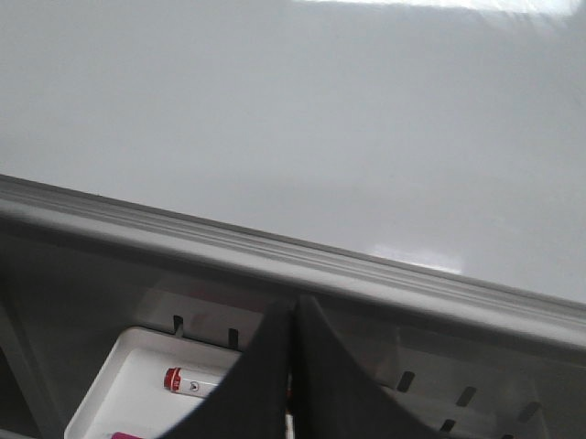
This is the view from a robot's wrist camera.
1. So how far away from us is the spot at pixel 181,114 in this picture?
8.5 inches.
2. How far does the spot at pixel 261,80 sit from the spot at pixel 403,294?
4.9 inches.
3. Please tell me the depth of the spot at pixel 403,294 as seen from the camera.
8.0 inches.
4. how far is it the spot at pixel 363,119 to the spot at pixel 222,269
3.9 inches.
